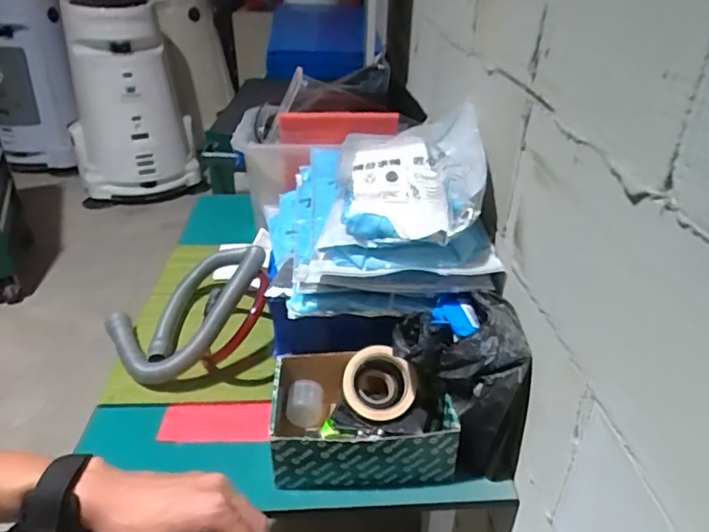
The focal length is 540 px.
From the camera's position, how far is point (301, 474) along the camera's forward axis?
0.70m

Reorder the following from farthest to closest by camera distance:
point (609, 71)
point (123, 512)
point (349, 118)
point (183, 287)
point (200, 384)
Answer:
point (349, 118)
point (183, 287)
point (200, 384)
point (609, 71)
point (123, 512)

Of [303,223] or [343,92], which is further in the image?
[343,92]

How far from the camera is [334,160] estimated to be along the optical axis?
1.01m

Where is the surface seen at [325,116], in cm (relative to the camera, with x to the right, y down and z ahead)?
(-6.7, -34.2, 125.1)

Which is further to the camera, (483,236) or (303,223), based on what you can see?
(303,223)

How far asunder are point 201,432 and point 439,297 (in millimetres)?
399

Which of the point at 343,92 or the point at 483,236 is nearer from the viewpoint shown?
the point at 483,236

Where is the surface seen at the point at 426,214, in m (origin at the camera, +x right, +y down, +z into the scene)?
(0.103, -0.073, 0.777)

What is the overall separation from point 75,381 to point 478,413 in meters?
2.08

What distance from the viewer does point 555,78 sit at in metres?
0.70

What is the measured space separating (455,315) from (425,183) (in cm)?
19.9

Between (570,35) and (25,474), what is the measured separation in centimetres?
66.9

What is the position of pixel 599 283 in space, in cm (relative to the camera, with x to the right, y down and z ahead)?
(26.6, 1.9, 58.4)

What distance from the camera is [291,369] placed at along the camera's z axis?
32.42 inches

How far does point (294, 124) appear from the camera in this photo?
1249 mm

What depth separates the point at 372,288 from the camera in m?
0.80

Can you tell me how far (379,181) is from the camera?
2.715 feet

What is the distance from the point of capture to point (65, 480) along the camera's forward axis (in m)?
0.39

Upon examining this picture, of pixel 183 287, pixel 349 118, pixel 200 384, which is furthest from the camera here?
pixel 349 118

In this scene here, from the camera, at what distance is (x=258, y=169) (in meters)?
1.30

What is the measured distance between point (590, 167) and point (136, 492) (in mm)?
507

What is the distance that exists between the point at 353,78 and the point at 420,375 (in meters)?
0.77
